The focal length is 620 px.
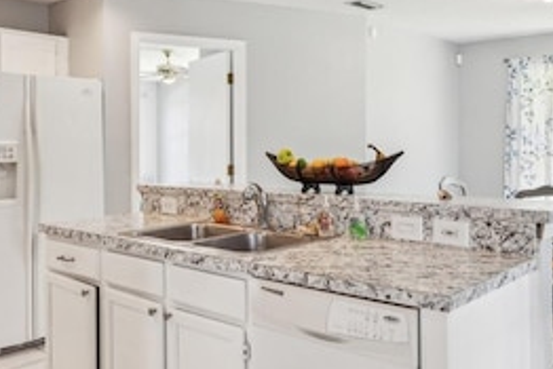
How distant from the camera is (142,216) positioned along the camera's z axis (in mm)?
3255

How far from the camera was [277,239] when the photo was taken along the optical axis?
2.66 metres

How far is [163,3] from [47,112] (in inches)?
46.0

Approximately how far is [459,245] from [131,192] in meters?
2.74

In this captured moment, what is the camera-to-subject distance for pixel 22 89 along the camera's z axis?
12.4 ft

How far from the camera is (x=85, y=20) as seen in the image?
170 inches

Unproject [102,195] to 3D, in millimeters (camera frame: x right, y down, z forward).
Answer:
(-1157, 60, 4159)

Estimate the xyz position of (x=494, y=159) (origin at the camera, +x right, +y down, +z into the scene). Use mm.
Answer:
(2306, -279, 6440)

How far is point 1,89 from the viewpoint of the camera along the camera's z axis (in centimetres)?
368

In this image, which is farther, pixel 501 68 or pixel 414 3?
pixel 501 68

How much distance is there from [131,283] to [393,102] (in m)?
4.06

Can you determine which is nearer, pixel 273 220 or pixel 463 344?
pixel 463 344

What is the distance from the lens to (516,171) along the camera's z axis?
6229 millimetres

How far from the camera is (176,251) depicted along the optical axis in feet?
7.48

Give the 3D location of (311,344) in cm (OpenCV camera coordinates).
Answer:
(10, 46, 184)

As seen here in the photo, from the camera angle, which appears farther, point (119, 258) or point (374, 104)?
point (374, 104)

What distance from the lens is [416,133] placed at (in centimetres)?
623

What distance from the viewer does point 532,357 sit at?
80.6 inches

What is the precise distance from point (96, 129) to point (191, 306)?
221cm

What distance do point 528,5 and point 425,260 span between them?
353 cm

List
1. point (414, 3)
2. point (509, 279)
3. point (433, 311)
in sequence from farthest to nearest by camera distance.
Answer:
point (414, 3) → point (509, 279) → point (433, 311)

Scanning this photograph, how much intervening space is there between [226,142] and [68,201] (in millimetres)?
1259

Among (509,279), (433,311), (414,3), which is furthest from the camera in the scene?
(414,3)
